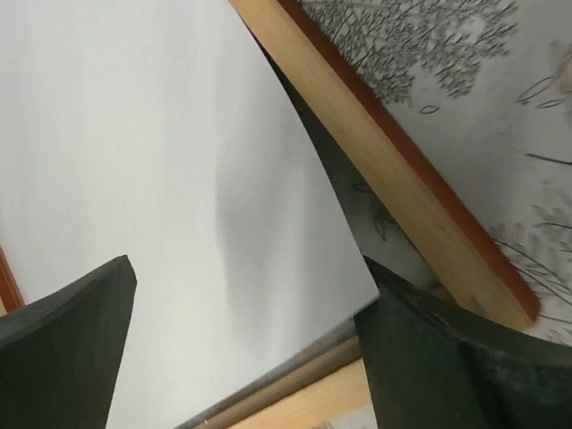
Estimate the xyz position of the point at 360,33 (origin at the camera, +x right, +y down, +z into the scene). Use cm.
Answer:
(2.6, -6.3, 15.7)

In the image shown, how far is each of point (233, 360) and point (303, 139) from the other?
4.19 inches

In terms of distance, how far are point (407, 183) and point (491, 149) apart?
0.092ft

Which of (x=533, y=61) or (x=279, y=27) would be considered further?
(x=279, y=27)

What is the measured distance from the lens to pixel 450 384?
0.082 m

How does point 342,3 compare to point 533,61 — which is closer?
point 533,61

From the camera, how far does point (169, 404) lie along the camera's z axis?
0.241 m

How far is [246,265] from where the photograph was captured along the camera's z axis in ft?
0.626

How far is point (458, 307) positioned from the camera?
0.101m

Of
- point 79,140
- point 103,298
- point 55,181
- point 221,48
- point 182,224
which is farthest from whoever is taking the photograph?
point 55,181

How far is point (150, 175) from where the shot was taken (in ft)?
0.734

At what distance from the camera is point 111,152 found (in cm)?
24.5

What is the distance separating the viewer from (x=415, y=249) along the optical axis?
14.6 centimetres

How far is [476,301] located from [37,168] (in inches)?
11.59

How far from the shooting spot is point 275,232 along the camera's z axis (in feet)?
0.582

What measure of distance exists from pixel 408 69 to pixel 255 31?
56mm

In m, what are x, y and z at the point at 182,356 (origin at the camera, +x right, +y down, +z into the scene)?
(-0.054, 0.075, 0.227)

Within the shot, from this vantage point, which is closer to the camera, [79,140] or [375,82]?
[375,82]

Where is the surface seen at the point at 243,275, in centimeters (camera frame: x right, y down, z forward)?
(-1.9, 2.7, 19.3)

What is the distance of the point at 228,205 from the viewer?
0.632ft

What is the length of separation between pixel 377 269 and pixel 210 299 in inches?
4.02

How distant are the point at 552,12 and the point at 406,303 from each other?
0.091m

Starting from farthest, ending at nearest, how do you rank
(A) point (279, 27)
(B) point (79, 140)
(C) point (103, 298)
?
(B) point (79, 140)
(A) point (279, 27)
(C) point (103, 298)
